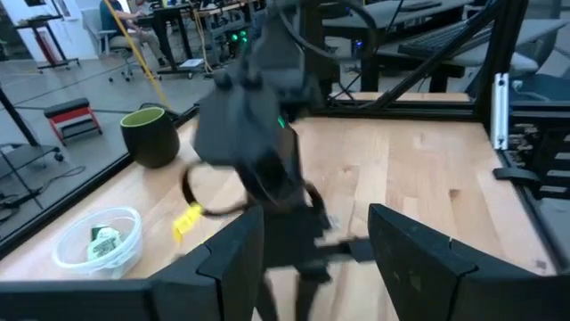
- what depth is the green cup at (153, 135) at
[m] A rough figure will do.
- Around 0.56 metres.
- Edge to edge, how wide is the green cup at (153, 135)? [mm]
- Maybe 99 millimetres.
